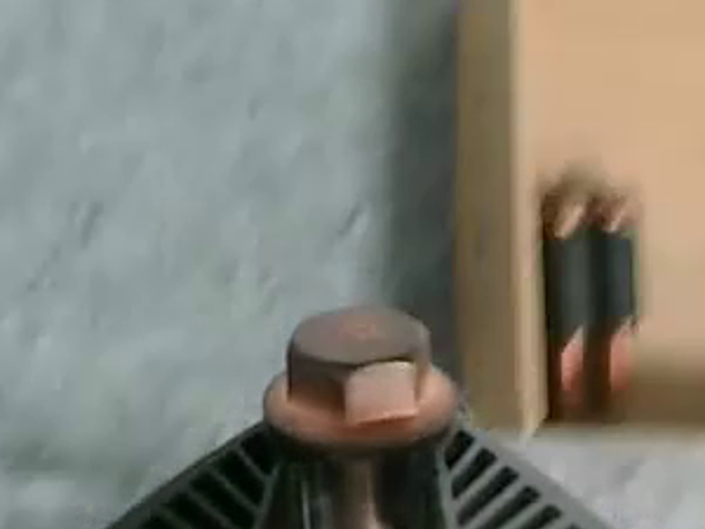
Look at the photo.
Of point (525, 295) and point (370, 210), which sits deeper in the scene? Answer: point (370, 210)
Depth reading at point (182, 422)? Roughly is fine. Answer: 31cm
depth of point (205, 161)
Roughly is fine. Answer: 33cm
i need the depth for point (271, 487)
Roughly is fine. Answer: 11cm
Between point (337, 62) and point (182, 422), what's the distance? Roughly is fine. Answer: 13cm
